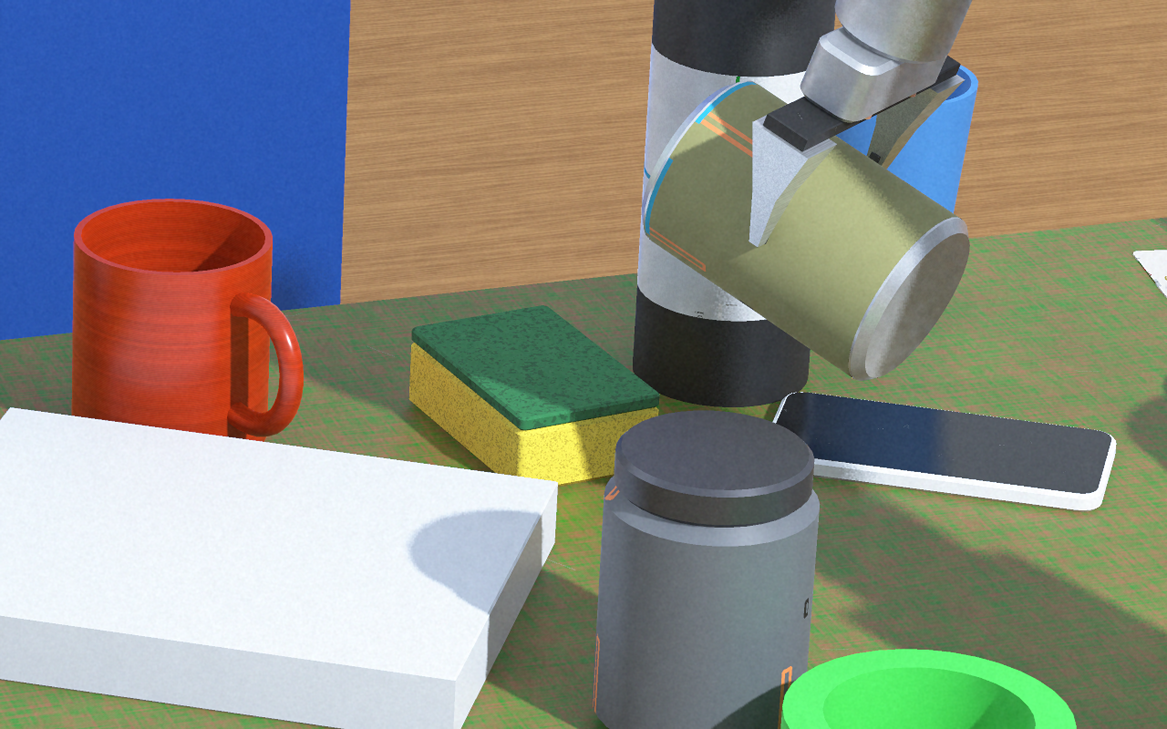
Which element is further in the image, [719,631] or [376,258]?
[376,258]

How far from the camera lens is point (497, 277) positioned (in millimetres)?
3911

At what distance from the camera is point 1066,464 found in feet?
7.045

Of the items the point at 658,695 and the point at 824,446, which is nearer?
the point at 658,695

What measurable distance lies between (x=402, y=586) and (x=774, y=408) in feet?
0.941

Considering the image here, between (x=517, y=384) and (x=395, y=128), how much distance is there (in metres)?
2.067

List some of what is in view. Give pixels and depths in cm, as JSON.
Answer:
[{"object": "can", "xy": [825, 250], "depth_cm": 197.1}, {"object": "phone", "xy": [951, 451], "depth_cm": 215.3}]

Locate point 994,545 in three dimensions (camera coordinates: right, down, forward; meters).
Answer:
(0.166, 0.073, 2.092)

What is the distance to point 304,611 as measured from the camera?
1.944 metres

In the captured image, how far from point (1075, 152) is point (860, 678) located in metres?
2.368

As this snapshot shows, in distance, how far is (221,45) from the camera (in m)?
3.532

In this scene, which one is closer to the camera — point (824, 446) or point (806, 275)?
point (806, 275)

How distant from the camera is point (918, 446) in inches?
84.86

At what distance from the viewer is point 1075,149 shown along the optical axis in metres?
4.215

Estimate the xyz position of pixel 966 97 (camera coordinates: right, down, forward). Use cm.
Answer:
(16.7, -11.6, 225.6)

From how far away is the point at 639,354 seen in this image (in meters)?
2.220

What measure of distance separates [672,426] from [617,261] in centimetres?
204.3

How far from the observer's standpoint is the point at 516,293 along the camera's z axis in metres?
2.303
